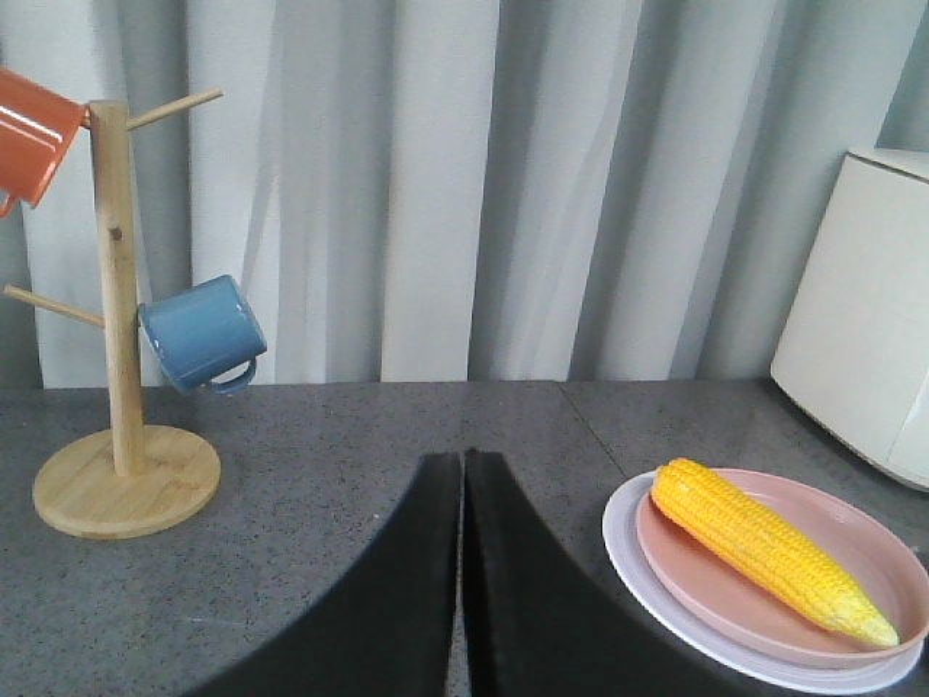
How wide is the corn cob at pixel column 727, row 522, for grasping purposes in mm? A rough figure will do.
48
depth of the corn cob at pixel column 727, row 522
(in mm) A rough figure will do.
517
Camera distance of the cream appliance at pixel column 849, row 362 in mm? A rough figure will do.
752
